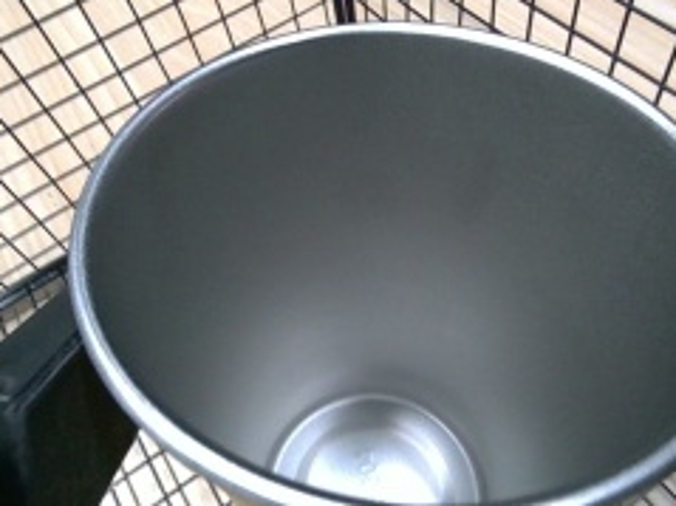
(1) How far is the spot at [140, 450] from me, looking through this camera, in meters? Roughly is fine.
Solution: 0.19 metres
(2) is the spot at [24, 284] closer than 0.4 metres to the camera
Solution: yes
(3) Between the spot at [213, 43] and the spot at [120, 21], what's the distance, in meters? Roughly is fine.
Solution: 0.06 metres
